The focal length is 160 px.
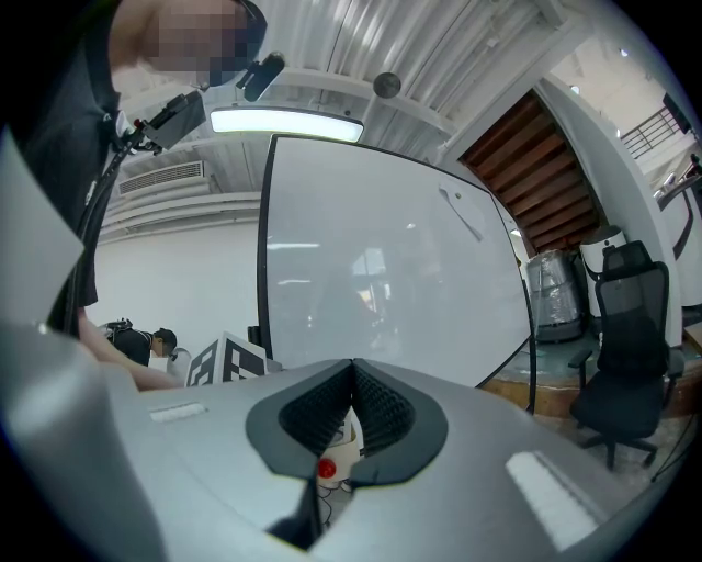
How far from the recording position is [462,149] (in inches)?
53.09

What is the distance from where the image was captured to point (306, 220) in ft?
1.212

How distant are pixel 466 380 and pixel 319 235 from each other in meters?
0.593

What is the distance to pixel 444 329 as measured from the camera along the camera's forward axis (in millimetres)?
418

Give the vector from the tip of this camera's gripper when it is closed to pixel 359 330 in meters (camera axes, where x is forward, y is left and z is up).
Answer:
(0.236, -0.020, -0.058)

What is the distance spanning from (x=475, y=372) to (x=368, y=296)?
45.0 centimetres

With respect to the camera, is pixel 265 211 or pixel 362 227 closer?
pixel 265 211

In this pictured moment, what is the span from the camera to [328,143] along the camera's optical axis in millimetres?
470

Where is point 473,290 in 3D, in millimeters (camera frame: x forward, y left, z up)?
(500, -417, -39)

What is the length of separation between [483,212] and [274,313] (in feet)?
3.237

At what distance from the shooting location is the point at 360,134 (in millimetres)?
1128

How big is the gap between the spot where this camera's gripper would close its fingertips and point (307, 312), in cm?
22.8

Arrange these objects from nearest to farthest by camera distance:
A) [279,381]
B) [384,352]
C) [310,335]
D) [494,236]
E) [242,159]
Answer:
[279,381], [310,335], [384,352], [494,236], [242,159]

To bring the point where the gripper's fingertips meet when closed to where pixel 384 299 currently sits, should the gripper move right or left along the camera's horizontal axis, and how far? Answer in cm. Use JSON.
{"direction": "right", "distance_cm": 8.1}

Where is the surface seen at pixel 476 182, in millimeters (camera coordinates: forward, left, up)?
(1676, -1606, 1252)

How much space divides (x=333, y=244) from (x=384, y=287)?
0.512 ft

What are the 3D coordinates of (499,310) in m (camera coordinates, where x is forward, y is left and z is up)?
(0.535, -0.594, -0.126)

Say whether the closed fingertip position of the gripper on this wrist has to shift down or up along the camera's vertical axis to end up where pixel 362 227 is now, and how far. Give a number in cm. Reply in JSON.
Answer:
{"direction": "up", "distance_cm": 18.5}

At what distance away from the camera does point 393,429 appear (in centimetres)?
6.3

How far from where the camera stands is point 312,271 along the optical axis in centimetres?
34.3

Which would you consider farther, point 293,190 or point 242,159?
point 242,159

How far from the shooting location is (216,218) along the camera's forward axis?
1839 millimetres

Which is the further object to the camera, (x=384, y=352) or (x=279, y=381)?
(x=384, y=352)

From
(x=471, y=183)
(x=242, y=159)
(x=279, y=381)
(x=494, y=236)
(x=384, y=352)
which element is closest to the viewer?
(x=279, y=381)

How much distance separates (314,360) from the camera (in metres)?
0.296

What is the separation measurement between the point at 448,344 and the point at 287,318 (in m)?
0.420

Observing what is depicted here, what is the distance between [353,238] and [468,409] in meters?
0.383
